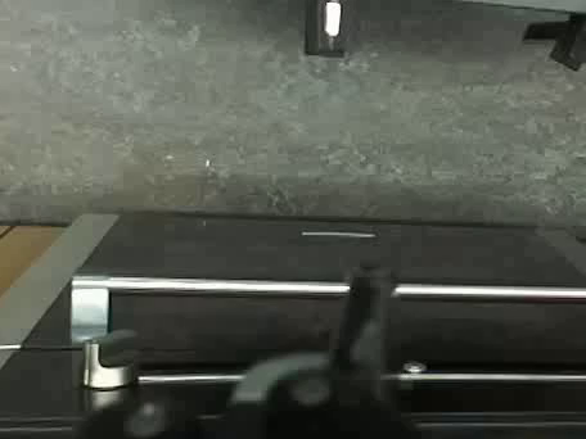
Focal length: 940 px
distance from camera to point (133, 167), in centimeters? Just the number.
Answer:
136.1
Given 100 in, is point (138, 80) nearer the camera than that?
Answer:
Yes
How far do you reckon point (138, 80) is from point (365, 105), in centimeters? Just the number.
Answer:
30.9
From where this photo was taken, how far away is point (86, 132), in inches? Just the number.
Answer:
53.2
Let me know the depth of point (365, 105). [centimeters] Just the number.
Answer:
132.1
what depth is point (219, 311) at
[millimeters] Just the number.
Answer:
783
